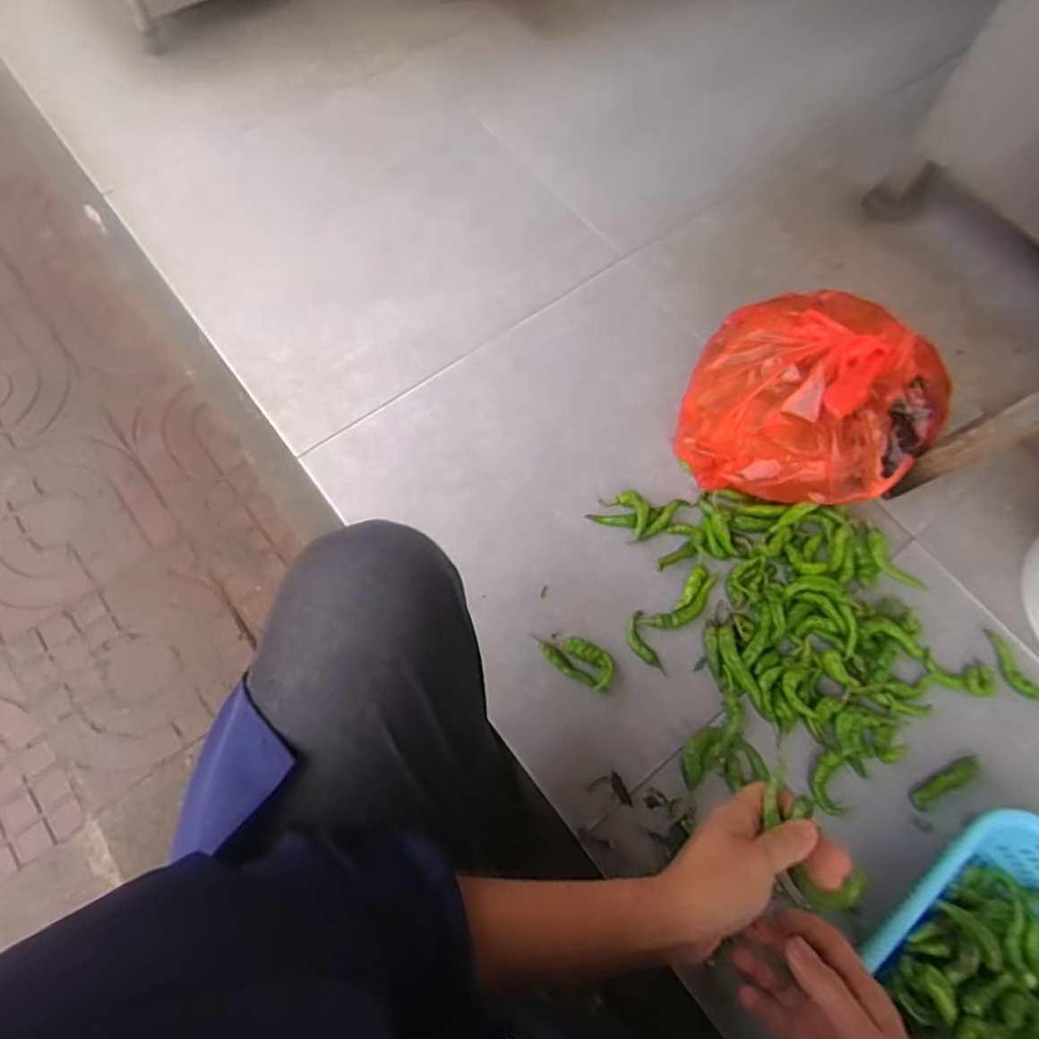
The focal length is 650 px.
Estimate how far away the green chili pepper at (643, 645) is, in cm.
80.2
